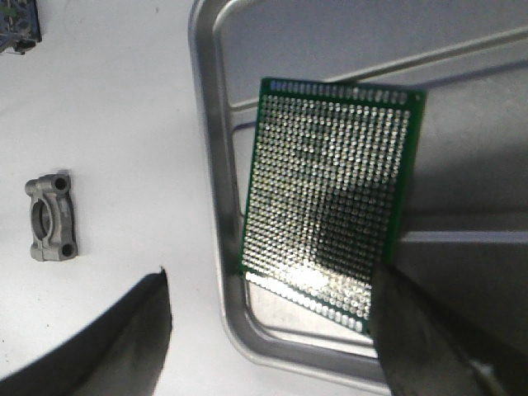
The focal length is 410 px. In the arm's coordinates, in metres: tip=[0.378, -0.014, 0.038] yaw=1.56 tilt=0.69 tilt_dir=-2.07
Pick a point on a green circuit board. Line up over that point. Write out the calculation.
Green circuit board: at (334, 148)
Going straight down, the gripper lands at: (323, 275)
Offset right in the image ≈ 0.006 m
Offset up in the image ≈ 0.043 m
Image right, in the arm's axes = (cos(yaw), sin(yaw)) = (cos(1.56), sin(1.56)) = (0.011, 1.000)
Image up, in the arm's axes = (-sin(yaw), cos(yaw)) = (-1.000, 0.011)
Move = offset right × image right + offset up × image up = 0.006 × (0.011, 1.000) + 0.043 × (-1.000, 0.011) = (-0.043, 0.006) m
Target = tip + move = (0.378, -0.014) + (-0.043, 0.006) = (0.335, -0.008) m
Length of the move = √((-0.043)² + 0.006²) = 0.043 m
Lined up already (within 0.02 m)? 0.043 ≥ 0.02, so no
